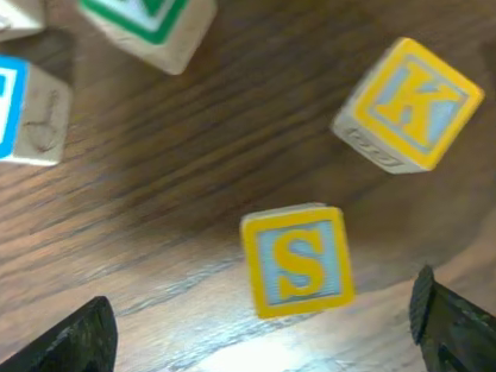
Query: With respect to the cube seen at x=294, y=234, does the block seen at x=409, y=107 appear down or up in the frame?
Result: up
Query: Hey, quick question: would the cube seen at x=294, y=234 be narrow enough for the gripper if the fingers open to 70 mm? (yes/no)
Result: yes
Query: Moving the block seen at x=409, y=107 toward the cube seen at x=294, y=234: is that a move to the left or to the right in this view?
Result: left
